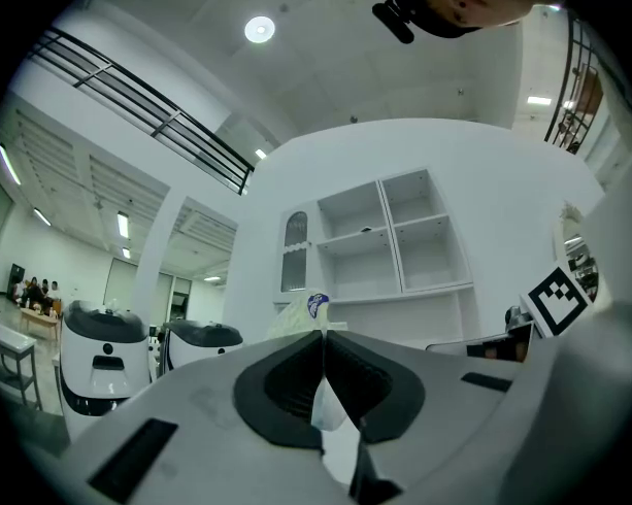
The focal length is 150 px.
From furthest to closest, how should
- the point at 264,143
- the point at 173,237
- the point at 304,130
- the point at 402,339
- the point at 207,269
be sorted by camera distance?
the point at 207,269, the point at 304,130, the point at 264,143, the point at 173,237, the point at 402,339

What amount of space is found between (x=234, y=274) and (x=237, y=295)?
0.27 meters

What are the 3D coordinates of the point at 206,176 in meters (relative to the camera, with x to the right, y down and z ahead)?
(-1.389, -0.966, 1.641)

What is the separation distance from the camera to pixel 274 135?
3.11 metres

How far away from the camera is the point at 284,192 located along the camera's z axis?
1.67 meters

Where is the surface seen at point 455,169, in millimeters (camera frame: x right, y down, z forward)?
(951, -576, 776)

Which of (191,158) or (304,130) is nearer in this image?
(191,158)

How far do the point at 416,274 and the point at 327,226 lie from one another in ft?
2.06

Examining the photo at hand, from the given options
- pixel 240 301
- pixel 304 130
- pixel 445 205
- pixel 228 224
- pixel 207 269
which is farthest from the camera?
pixel 207 269

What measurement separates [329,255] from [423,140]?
1.25 metres

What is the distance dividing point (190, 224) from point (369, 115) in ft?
14.74

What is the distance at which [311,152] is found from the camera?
67.41 inches

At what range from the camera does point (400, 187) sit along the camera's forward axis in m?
0.81

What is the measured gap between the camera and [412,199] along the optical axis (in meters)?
0.88

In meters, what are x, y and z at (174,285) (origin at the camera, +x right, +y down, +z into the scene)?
(-5.234, 1.224, 4.567)

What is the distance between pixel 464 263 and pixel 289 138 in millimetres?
4542

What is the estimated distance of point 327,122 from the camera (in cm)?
353.0

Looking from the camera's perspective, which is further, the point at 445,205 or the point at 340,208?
the point at 340,208

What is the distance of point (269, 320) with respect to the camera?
3.825 ft

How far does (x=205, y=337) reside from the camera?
787mm

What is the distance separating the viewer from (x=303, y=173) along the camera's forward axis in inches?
63.13

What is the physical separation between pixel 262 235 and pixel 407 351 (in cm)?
166.2

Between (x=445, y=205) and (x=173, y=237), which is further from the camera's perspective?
(x=173, y=237)
